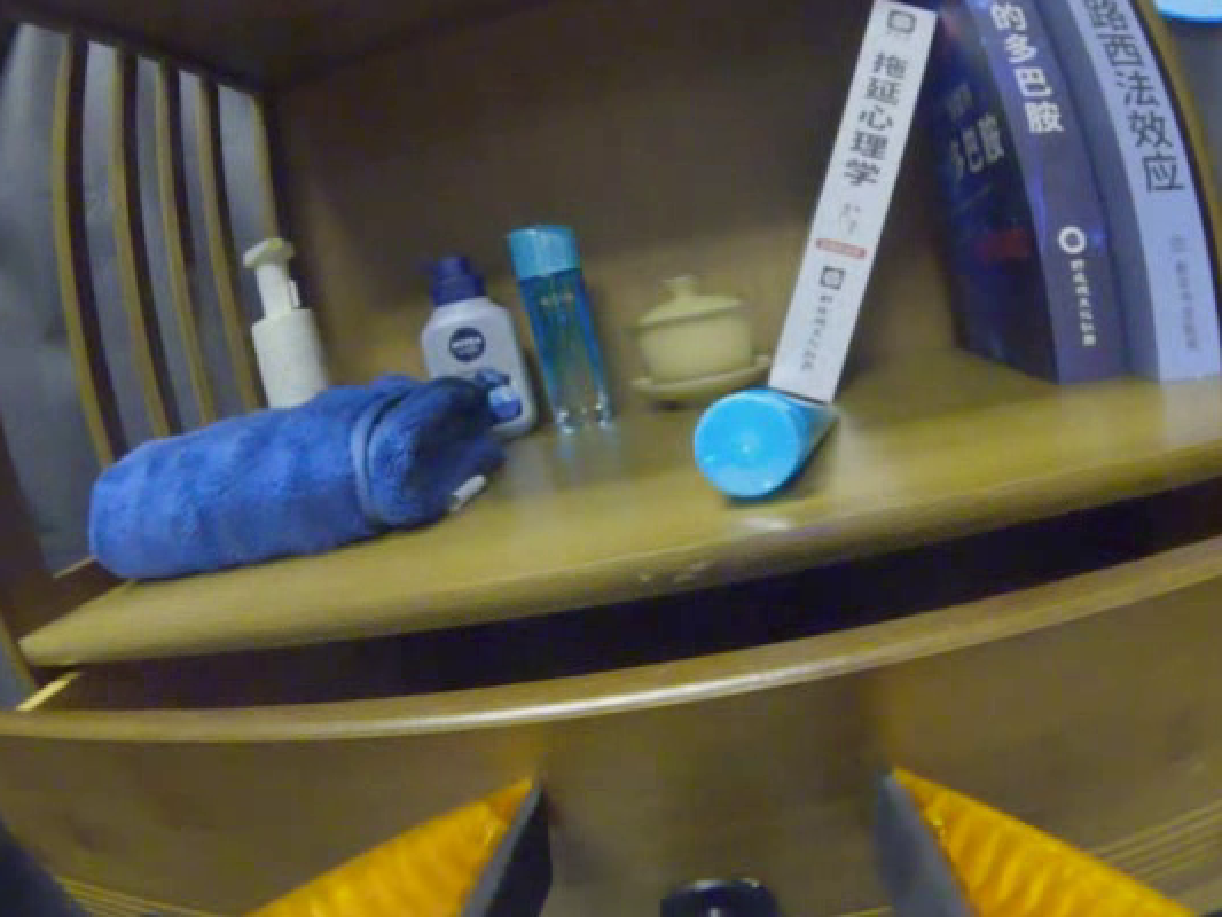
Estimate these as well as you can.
Is it the countertop at (1016, 466) or the drawer at (1064, 684) that's closer to the camera? Answer: drawer
What does the blue cylinder at (760, 439) measure across? Measure in millimeters. Roughly is fine. Answer: 34
Is the white pump bottle at (287, 328) nearer the camera than the rolled blue towel at (292, 477), or is it the reverse? Answer: rolled blue towel
How far is the small lidded pot at (695, 333) from me, looking through this camera? Measure in millimeters. Roughly is fine. Answer: 406
